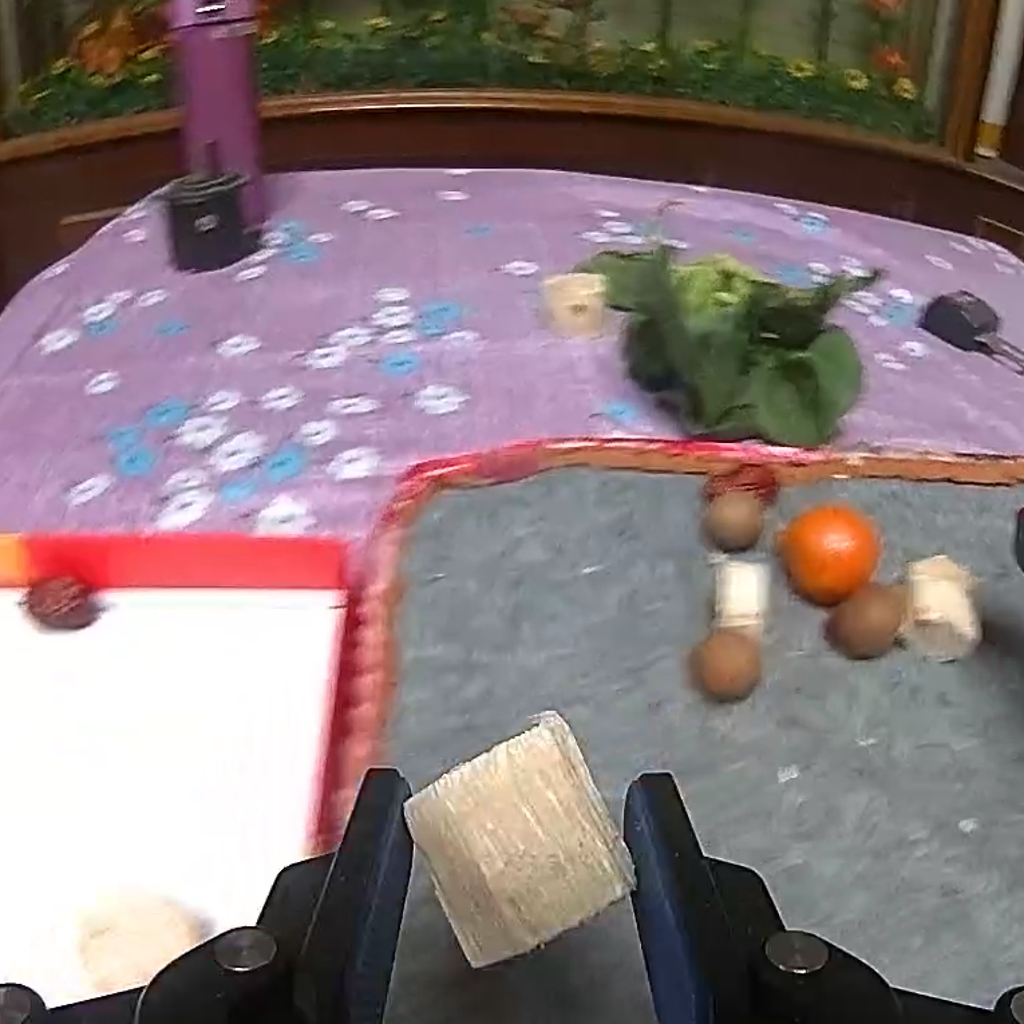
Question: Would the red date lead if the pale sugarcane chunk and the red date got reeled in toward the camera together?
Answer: no

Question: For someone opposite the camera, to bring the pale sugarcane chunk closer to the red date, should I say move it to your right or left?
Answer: right

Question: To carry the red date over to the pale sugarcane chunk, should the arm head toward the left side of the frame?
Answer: no

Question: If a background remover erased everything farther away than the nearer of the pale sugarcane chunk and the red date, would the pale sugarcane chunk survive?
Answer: yes

